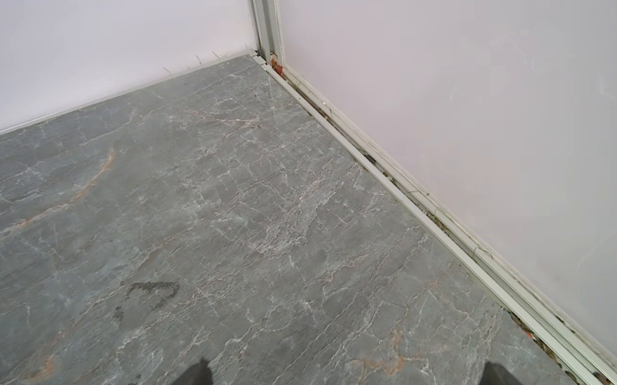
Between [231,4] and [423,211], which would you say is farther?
[231,4]

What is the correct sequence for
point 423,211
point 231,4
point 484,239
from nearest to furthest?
point 484,239, point 423,211, point 231,4

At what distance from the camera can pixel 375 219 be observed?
30.6 centimetres

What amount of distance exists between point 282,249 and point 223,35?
0.381 metres

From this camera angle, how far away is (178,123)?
0.418 m

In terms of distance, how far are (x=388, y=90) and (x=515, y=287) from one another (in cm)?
23.2

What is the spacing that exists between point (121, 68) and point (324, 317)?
436 millimetres

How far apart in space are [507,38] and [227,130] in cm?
30.7

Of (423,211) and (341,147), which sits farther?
(341,147)

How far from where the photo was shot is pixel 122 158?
0.385m

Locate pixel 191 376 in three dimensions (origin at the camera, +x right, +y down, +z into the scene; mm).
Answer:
(-30, 46, 86)

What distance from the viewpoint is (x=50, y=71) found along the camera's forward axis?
44.2cm

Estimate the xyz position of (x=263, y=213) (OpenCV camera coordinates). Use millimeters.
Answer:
(-42, 20, 321)

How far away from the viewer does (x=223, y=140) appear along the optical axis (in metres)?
0.394

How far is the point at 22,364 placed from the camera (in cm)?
25.4

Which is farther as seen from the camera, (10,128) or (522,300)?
(10,128)

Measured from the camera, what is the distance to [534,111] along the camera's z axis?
227 millimetres

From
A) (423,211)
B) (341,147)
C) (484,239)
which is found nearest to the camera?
(484,239)

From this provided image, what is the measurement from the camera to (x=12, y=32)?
0.408m

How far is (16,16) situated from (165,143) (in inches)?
8.10

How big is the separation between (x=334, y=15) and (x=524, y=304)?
360 mm

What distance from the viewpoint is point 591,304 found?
0.799ft

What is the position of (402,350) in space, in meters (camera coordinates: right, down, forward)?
(0.073, 0.114, 0.232)
